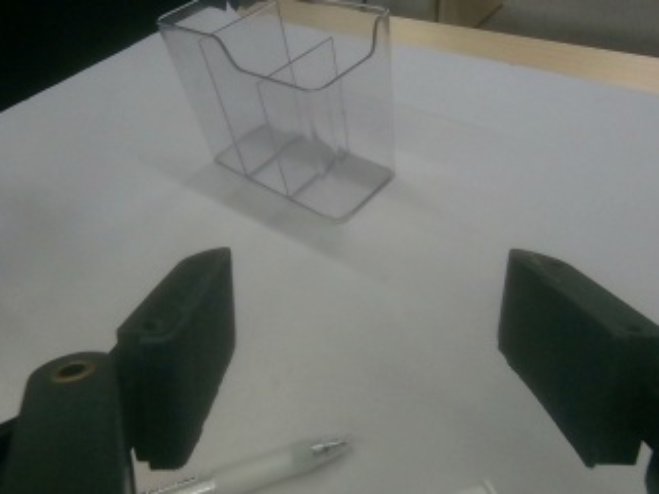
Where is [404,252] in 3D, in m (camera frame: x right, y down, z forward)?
(0.041, 0.003, 0.245)

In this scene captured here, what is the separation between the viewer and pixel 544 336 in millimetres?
82

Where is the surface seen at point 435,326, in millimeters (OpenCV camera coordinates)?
(50, 37, 212)

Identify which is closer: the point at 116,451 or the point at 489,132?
the point at 116,451

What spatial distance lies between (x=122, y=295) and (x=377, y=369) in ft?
0.50

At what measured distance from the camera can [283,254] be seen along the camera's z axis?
0.26m

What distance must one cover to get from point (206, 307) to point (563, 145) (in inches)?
11.06

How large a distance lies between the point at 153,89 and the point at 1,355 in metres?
0.28

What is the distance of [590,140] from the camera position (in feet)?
0.94

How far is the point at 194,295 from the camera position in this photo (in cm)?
7.7

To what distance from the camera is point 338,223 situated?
269 millimetres

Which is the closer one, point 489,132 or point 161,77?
point 489,132

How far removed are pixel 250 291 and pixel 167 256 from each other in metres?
0.06

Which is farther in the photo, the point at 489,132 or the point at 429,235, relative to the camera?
the point at 489,132

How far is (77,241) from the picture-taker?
29.0 centimetres

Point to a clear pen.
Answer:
(252, 470)

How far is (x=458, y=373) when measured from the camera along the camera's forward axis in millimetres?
195

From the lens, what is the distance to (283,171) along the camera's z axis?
269 millimetres
